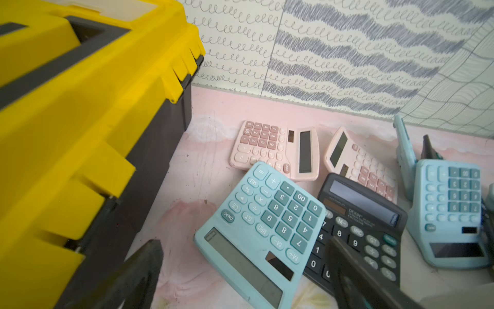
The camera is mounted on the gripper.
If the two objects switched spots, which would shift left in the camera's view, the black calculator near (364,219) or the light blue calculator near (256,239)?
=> the black calculator
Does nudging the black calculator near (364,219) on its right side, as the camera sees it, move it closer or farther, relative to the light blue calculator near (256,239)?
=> closer
